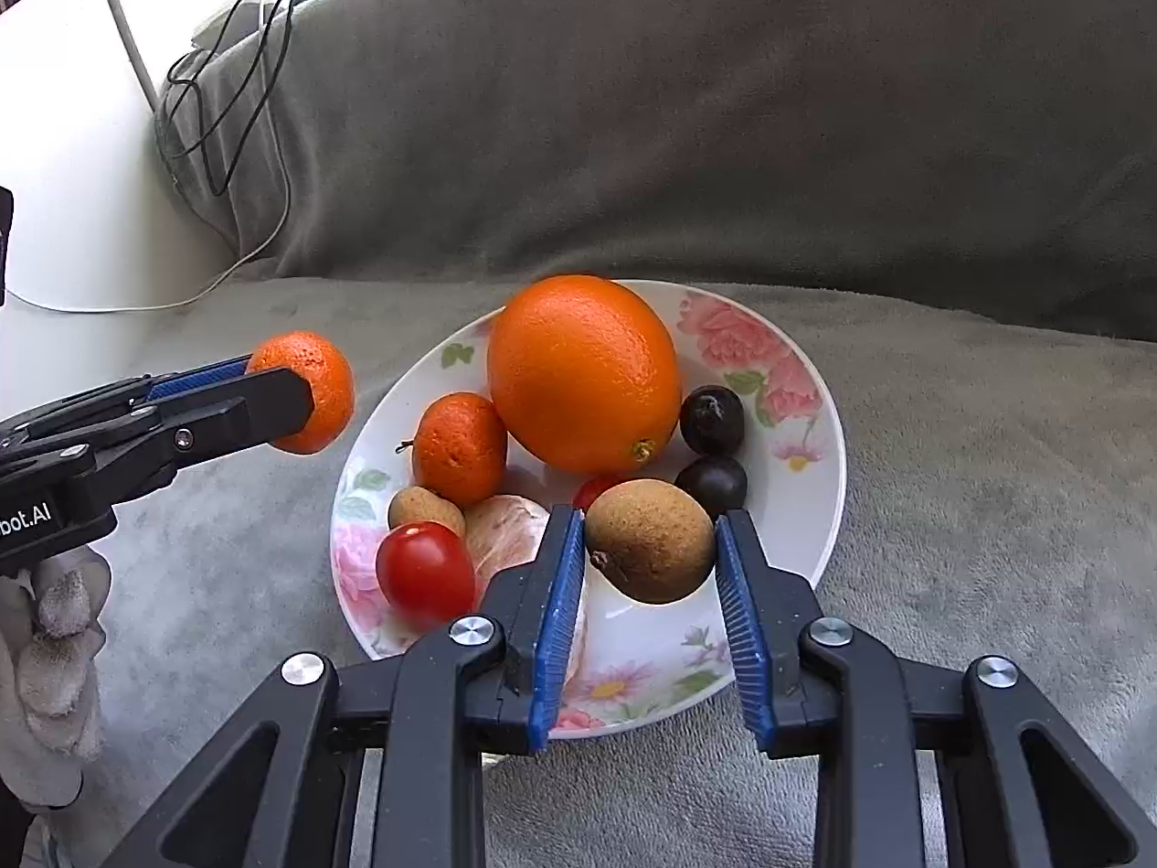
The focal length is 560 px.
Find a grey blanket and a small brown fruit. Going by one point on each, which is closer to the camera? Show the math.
Grey blanket: at (1098, 512), depth ≈ 14.9 cm
Small brown fruit: at (652, 541), depth ≈ 11.1 cm
Compare the depths: 11.1 < 14.9
Closer: small brown fruit
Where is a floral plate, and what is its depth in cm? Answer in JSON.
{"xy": [652, 660], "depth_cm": 13.9}
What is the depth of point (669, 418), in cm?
17.9
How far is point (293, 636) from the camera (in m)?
0.178
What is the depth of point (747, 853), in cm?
10.8
